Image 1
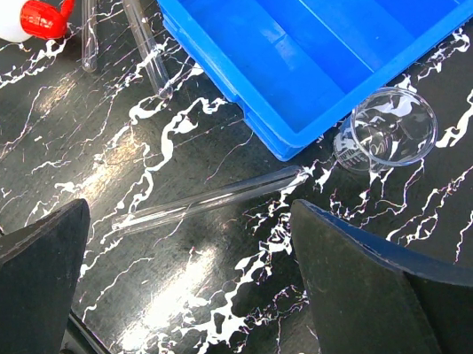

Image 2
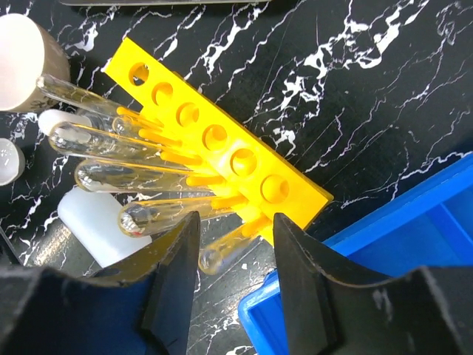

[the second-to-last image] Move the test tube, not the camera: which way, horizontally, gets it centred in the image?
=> right
